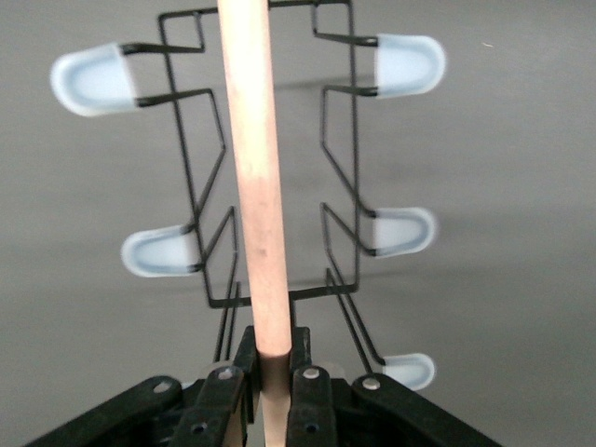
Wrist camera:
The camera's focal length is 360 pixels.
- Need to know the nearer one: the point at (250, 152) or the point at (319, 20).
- The point at (250, 152)
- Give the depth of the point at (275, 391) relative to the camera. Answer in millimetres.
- 141 millimetres
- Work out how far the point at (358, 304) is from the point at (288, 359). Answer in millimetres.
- 339 millimetres
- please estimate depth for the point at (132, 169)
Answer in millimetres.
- 430 millimetres
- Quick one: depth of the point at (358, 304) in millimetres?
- 466 millimetres
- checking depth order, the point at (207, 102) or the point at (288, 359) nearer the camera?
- The point at (288, 359)
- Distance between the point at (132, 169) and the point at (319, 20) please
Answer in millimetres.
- 274 millimetres
